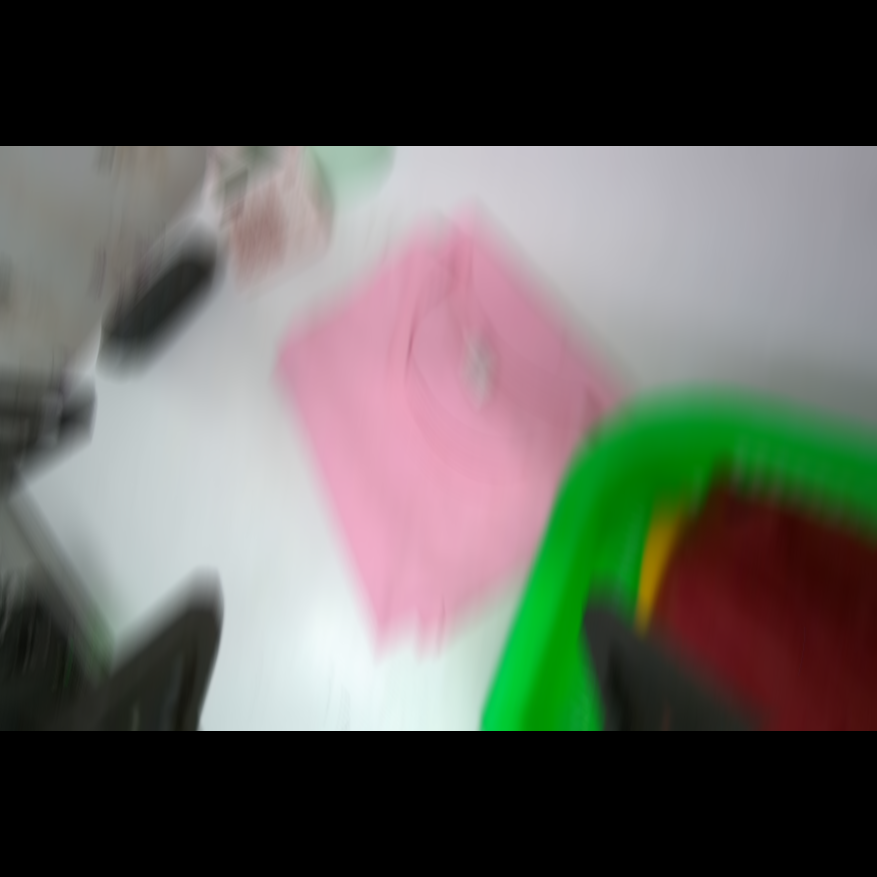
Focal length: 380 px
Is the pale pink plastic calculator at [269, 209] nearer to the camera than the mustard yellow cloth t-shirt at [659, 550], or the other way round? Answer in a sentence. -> Of the mustard yellow cloth t-shirt at [659, 550] and the pale pink plastic calculator at [269, 209], the shallower in depth is the mustard yellow cloth t-shirt.
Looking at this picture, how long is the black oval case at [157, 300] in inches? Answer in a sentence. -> The actual length of the black oval case at [157, 300] is close to 6.2 inches.
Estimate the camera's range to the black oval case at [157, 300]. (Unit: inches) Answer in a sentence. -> Along the camera's viewing axis, the black oval case at [157, 300] is 16.3 inches out.
